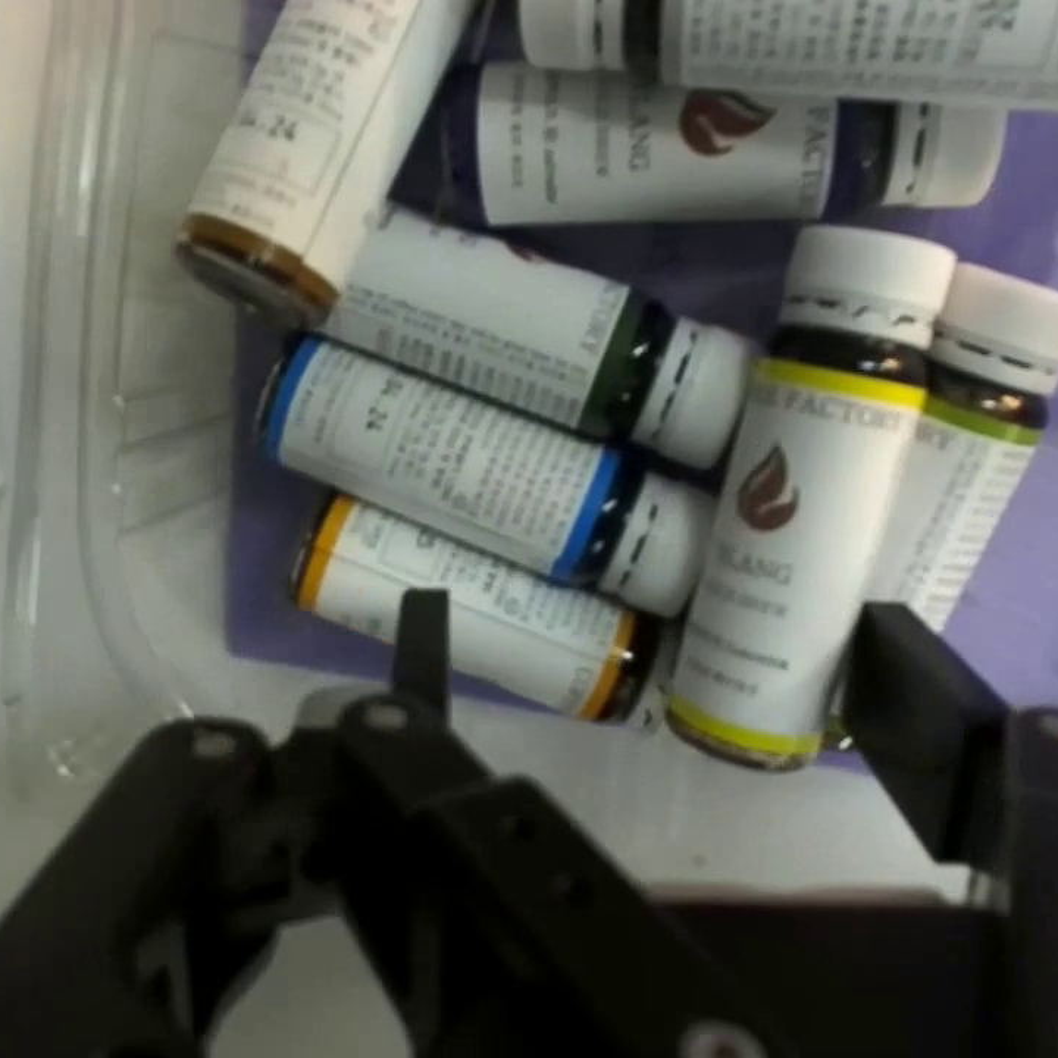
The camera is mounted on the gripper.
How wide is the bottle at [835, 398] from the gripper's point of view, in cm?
roughly 2.3 centimetres

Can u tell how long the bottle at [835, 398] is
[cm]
roughly 7.8 centimetres

